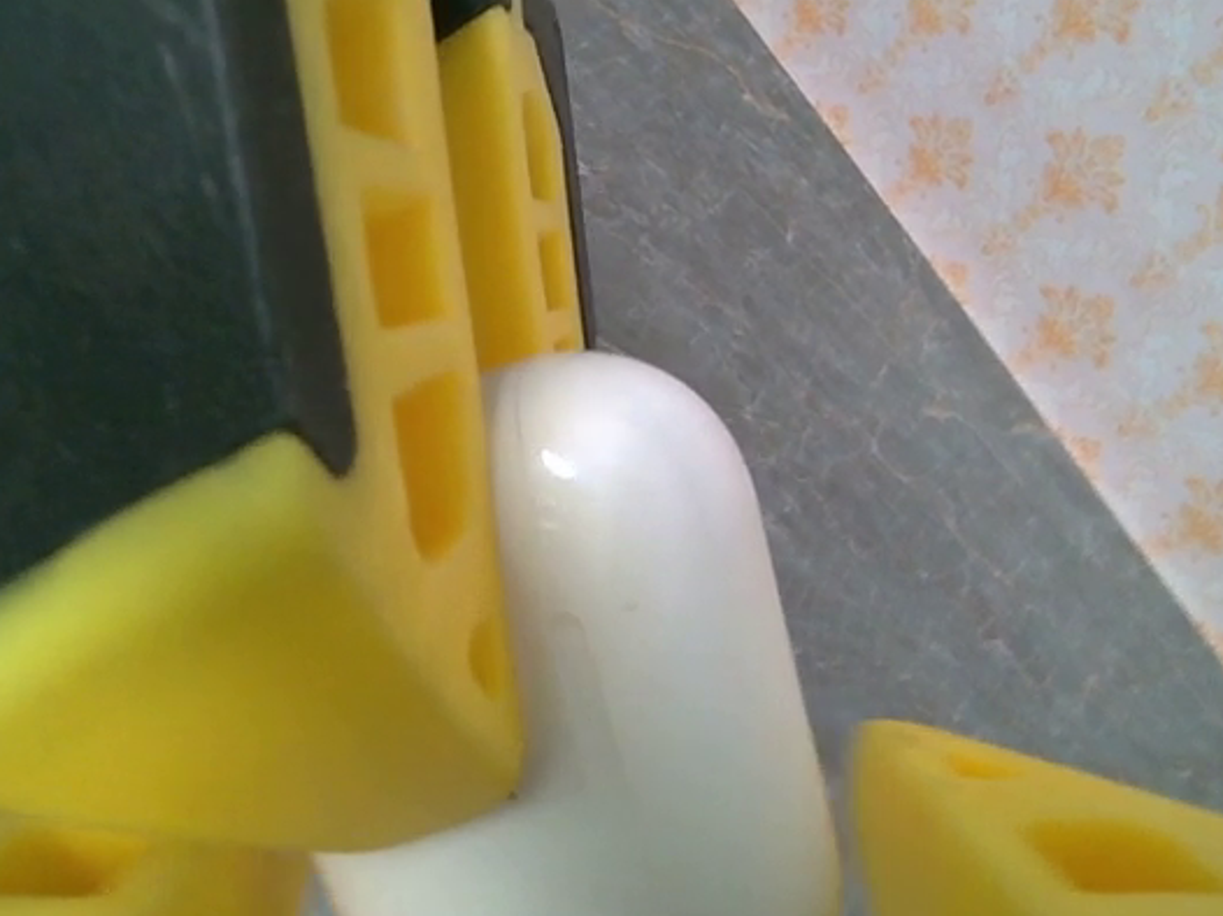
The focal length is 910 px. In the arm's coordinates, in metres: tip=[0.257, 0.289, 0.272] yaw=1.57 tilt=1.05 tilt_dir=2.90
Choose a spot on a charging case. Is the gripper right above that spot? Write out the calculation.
Charging case: at (621, 638)
Going straight down, the gripper lands at: (587, 762)
Gap right in the picture ≈ -0.010 m (as if seen from straight overhead; perspective puts the point's pixel right of the landing spot)
Gap up in the picture ≈ 0.003 m
Picture right, in the arm's axes = (cos(yaw), sin(yaw)) = (cos(1.57), sin(1.57)) = (0.001, 1.000)
Picture up, in the arm's axes = (-sin(yaw), cos(yaw)) = (-1.000, 0.001)
Move = gap right × picture right + gap up × picture up = -0.010 × (0.001, 1.000) + 0.003 × (-1.000, 0.001) = (-0.003, -0.010) m
Target = tip + move = (0.257, 0.289) + (-0.003, -0.010) = (0.254, 0.279) m
Length of the move = √((-0.003)² + (-0.010)²) = 0.010 m
Lined up (within 0.02 m)? 0.010 < 0.02, so yes
